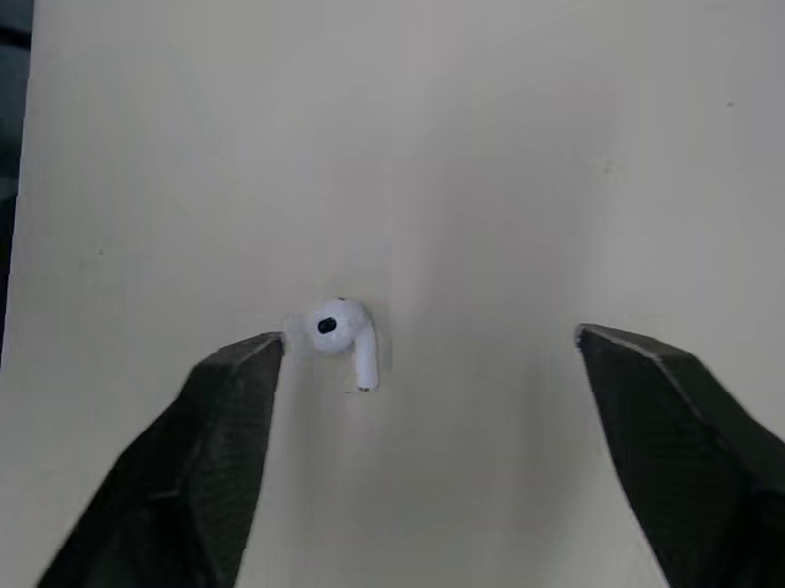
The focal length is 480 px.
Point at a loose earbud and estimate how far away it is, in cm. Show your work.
Location: (337, 335)
Opposite edges: (319, 308), (377, 361)
Size in pixels = sqrt((377 - 319)^2 + (361 - 308)^2) = 79 px
Actual size ≈ 2.1 cm
Depth = focal length * actual size / size in pixels = 480 * 2.1 / 79 = 12.8 cm
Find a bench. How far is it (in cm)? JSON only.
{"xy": [491, 147], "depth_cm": 12.2}
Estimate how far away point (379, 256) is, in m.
0.126
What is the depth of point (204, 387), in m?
0.072
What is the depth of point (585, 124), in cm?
12.1
